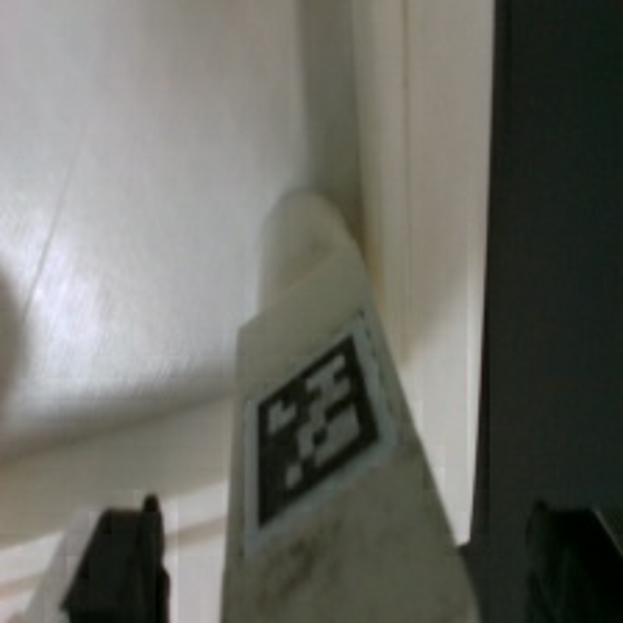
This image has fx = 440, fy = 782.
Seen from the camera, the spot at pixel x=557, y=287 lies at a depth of 156 mm.
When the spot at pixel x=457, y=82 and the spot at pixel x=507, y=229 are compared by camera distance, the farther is the spot at pixel x=507, y=229.
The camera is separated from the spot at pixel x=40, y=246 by 124 mm.
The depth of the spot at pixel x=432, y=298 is 116 mm.
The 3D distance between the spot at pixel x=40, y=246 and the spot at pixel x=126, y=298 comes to 24 mm.
